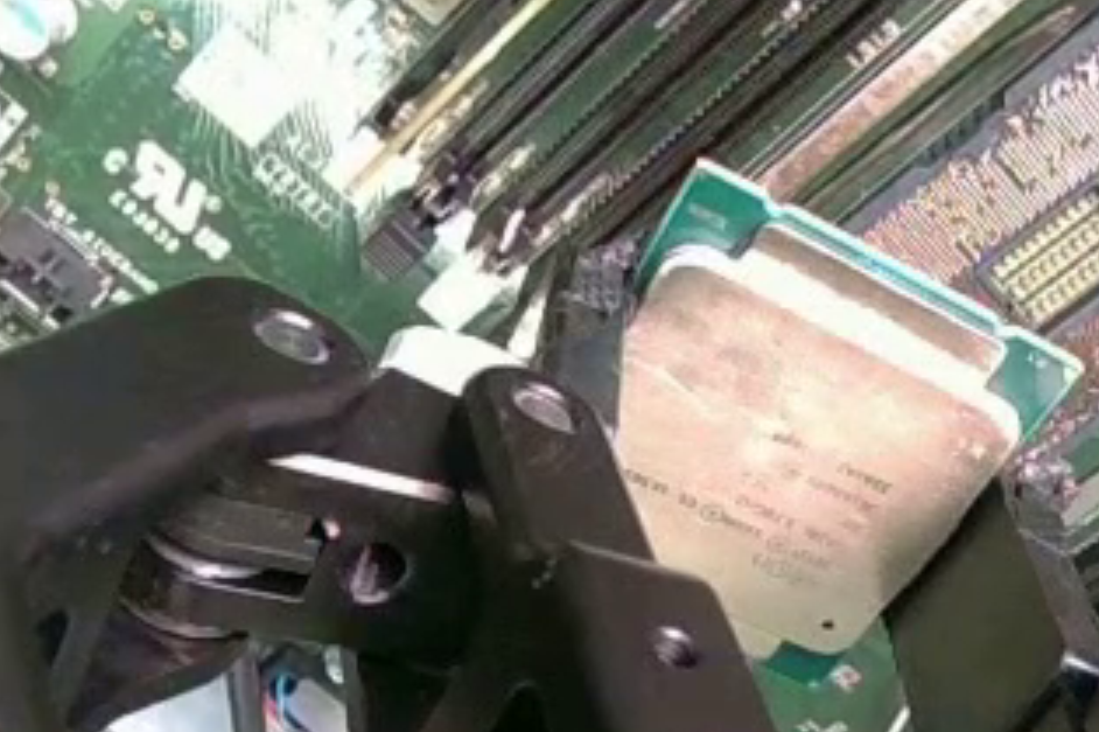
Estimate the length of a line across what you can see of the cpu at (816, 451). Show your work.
True span ~ 4.0 cm
Edges: (624, 345), (953, 526)
Span in pixels = sqrt((953 - 624)**2 + (526 - 345)**2) = 376 px
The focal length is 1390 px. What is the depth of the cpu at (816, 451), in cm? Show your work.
Depth = focal length * true span / span in pixels = 1390 * 4.0 / 376 = 14.8 cm
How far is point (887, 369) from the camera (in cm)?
14.3
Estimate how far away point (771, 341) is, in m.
0.146
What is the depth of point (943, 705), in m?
0.143
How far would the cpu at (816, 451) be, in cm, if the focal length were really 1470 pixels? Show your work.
Depth = focal length * true span / span in pixels = 1470 * 4.0 / 376 = 15.6 cm
